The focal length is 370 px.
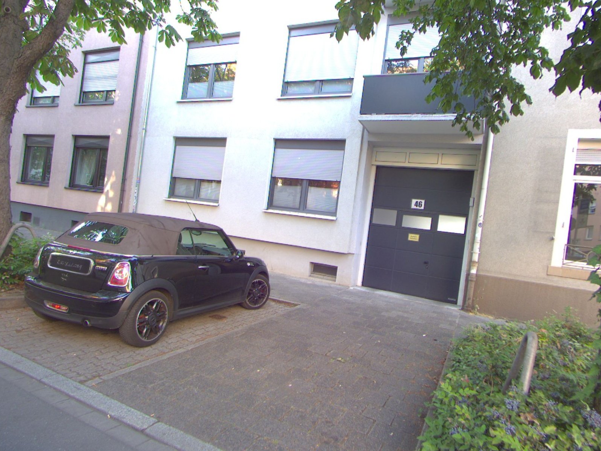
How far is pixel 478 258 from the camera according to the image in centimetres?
771

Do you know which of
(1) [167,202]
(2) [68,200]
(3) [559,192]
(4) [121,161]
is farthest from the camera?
(2) [68,200]

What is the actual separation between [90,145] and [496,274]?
547 inches

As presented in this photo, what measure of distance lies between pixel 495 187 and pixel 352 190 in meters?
3.15

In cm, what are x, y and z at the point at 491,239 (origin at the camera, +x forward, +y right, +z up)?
(768, 406, -28)

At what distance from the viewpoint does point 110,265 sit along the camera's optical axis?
157 inches

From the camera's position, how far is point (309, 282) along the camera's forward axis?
937 centimetres

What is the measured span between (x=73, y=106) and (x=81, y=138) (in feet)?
4.17

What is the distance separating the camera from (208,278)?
5.17 m

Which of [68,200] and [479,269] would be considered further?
[68,200]

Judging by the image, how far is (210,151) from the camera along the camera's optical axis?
11.3m

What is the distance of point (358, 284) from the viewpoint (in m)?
9.48

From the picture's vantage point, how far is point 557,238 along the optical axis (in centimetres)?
716

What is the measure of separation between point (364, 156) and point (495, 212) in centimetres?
322

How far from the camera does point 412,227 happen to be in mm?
9029

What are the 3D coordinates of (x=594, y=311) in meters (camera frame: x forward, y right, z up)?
(6.73, 5.54, -1.56)

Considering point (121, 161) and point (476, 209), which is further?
point (121, 161)

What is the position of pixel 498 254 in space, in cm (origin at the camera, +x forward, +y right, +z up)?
(760, 416, -59)

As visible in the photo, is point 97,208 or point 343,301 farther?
point 97,208

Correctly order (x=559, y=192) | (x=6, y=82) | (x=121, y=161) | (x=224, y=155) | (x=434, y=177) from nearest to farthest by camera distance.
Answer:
(x=6, y=82), (x=559, y=192), (x=434, y=177), (x=224, y=155), (x=121, y=161)

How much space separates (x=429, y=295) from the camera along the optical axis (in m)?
8.76

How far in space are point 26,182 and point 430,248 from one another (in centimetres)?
1612

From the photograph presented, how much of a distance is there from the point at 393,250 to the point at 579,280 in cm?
383
